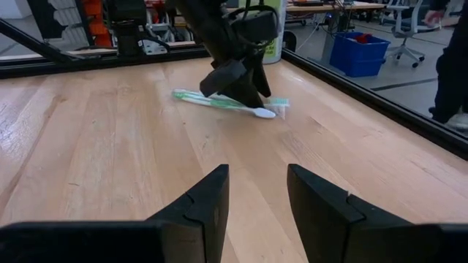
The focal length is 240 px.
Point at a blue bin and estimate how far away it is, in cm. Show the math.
Location: (356, 58)
Opposite edges: (333, 47), (382, 62)
Size in the image = sqrt((382 - 333)^2 + (62 - 47)^2) = 51 px
Actual size: about 54.9 cm
Distance from the camera = focal length * actual size / size in the image = 240 * 54.9 / 51 = 258.4 cm
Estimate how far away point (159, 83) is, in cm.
46.8
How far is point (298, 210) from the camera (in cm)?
9.0
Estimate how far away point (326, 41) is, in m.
2.845
